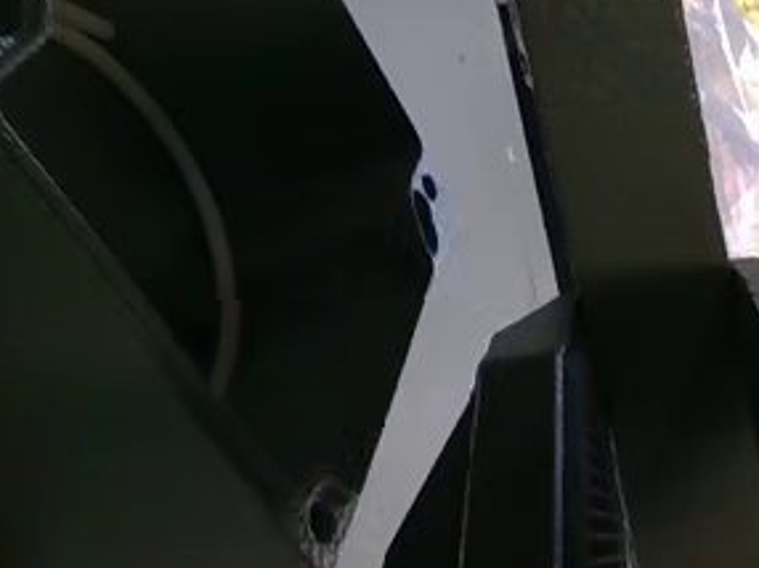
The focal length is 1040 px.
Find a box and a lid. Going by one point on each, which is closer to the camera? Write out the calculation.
Box: at (139, 205), depth ≈ 14.8 cm
Lid: at (595, 123), depth ≈ 9.4 cm
Comparison: 9.4 < 14.8
Closer: lid
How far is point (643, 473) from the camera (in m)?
0.098
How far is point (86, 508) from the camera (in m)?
0.101
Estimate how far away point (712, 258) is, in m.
0.094
